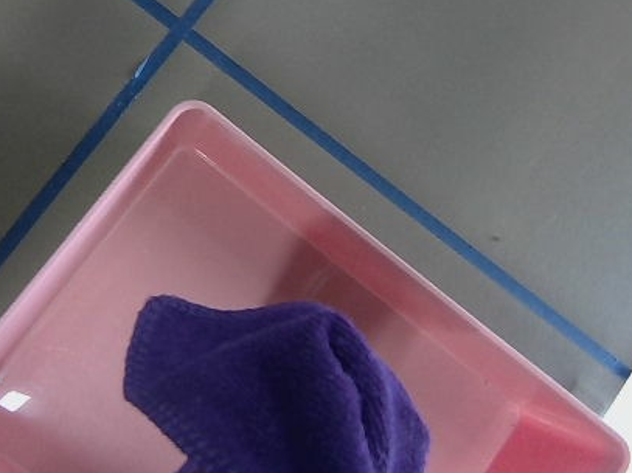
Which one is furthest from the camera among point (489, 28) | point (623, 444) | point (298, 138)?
point (489, 28)

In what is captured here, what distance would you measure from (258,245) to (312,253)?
1.43 inches

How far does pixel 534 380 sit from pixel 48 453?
0.981ft

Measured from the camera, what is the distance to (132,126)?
451 mm

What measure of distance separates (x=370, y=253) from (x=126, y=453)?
198 millimetres

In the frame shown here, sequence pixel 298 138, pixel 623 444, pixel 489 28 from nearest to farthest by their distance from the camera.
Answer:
pixel 623 444 → pixel 298 138 → pixel 489 28

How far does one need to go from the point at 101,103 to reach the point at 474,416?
32.4 centimetres

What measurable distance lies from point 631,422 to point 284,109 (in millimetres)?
333

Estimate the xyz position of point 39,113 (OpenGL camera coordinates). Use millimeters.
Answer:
(-173, 77, -438)

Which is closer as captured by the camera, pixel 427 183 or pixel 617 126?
pixel 427 183

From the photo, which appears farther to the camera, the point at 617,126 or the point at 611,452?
the point at 617,126

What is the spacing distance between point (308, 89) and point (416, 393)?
217 mm

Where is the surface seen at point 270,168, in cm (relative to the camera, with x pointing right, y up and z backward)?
(-2.4, 3.6, -37.6)

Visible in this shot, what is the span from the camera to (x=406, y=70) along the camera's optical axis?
19.39 inches

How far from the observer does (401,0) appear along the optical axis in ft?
1.613

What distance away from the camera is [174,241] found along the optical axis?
0.452 m

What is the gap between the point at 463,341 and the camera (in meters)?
0.476

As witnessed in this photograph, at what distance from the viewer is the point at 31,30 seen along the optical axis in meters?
0.437

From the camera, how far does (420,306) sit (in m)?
0.449

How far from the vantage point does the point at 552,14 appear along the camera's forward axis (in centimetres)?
51.7

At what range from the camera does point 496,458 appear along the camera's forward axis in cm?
50.1

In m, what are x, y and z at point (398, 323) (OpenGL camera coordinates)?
(0.055, -0.058, -0.487)
